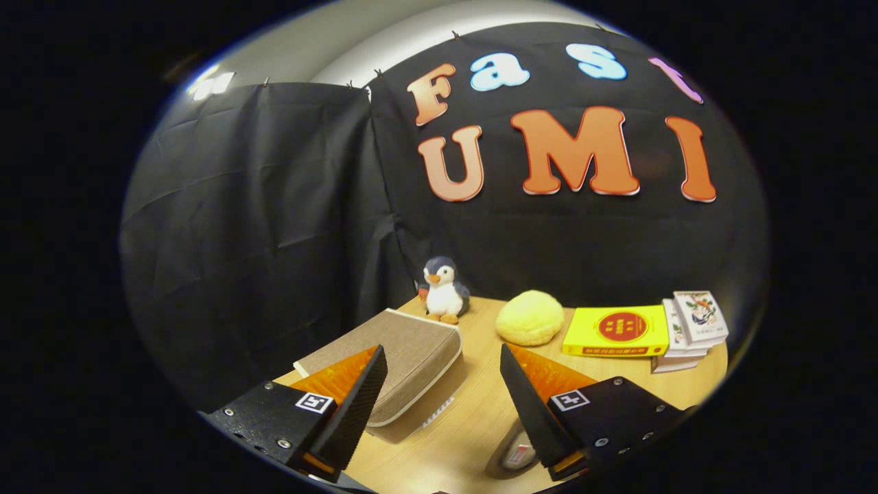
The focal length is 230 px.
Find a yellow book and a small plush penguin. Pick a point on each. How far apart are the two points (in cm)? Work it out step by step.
Yellow book: pixel (617, 331), depth ≈ 38.8 cm
Small plush penguin: pixel (445, 289), depth ≈ 68.2 cm
Gap across the image ≈ 41.3 cm
Depth gap = 68.2 − 38.8 = 29.4 cm
Total distance = √(gap across the image² + depth gap²) = √(41.3² + 29.4²) = 50.7 cm
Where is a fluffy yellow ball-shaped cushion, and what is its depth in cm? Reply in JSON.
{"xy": [529, 318], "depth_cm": 48.9}
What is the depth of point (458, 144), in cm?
75.2
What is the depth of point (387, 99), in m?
0.869
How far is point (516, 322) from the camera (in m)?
0.500
